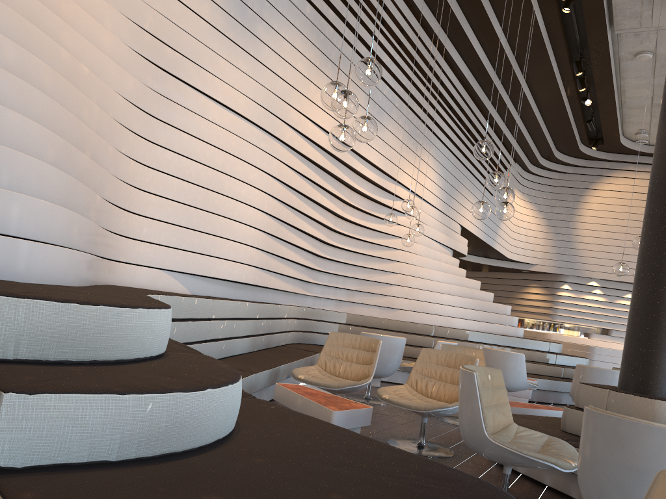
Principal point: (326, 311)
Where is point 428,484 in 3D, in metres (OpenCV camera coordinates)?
(0.28, 0.47, 1.57)

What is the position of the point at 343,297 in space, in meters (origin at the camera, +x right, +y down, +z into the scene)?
(0.26, -0.20, 8.59)

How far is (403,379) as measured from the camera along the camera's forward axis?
27.2 ft

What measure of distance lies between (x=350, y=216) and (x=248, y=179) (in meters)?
2.70

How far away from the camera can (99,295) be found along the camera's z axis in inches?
81.3

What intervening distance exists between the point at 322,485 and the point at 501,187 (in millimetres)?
4340

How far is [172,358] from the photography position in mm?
2007

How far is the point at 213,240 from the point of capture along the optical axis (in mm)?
4912

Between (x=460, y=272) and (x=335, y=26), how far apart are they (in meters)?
5.22

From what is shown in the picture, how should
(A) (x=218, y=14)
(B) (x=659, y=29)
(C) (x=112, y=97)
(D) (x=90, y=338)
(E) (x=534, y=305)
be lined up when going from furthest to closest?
(E) (x=534, y=305)
(B) (x=659, y=29)
(A) (x=218, y=14)
(C) (x=112, y=97)
(D) (x=90, y=338)

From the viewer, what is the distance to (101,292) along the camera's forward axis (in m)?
2.30

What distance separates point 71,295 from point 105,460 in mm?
605

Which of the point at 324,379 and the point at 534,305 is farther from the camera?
the point at 534,305

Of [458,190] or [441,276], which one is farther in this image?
[458,190]

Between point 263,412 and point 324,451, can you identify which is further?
point 263,412

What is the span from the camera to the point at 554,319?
16099 mm

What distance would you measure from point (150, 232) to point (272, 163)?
1.74 m

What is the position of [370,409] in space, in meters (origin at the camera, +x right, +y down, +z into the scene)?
(0.29, 0.64, 3.77)

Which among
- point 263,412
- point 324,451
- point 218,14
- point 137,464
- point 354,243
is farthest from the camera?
point 354,243

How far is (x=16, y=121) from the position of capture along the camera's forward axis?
2.44m

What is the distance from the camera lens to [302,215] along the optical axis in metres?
6.58

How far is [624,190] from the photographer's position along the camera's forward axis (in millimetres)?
14994

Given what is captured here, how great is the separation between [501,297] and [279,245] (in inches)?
501
